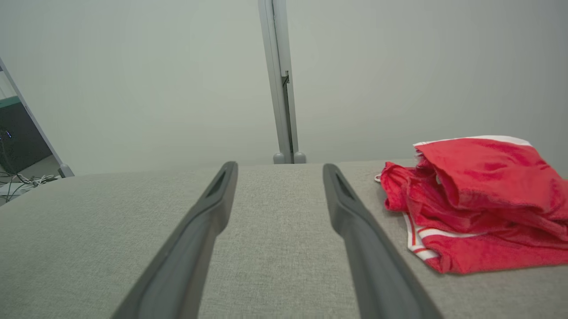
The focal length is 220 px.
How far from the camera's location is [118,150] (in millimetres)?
848

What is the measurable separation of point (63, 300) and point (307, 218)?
11.26 inches

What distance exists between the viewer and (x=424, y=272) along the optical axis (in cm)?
20.2

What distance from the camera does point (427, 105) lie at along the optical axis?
61.0cm

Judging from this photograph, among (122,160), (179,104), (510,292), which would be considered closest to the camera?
(510,292)

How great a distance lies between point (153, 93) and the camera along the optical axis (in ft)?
2.321

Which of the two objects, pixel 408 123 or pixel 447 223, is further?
pixel 408 123

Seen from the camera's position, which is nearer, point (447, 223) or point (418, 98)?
point (447, 223)

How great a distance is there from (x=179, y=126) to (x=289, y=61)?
1.440 feet

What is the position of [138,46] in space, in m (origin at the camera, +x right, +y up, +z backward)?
(-0.439, 0.334, -0.640)

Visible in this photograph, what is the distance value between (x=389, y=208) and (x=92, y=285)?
0.351 m

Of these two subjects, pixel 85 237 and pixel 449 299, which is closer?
pixel 449 299

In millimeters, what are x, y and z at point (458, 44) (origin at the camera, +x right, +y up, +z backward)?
(443, 286, -528)

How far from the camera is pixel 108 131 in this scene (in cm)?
80.7

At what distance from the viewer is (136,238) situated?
0.930 feet

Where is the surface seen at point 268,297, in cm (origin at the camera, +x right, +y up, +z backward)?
(-1.4, -13.1, -19.9)

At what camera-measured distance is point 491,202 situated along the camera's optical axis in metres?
0.193

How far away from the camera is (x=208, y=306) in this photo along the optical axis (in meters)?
0.197

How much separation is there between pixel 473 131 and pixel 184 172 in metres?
0.800

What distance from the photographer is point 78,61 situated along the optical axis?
2.254ft

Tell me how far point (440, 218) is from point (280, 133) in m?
0.540

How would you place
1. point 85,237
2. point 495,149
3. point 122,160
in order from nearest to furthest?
point 495,149 → point 85,237 → point 122,160

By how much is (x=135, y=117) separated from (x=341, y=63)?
0.720 meters
